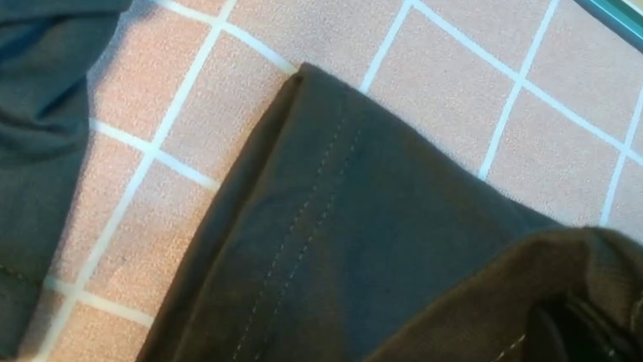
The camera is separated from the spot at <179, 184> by 19.8 centimeters.
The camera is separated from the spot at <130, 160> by 19.2 centimeters.
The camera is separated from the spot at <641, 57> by 27.0 centimeters.
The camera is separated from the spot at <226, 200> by 20.1 centimeters.
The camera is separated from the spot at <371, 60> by 22.6 centimeters.
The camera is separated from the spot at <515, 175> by 24.1 centimeters.
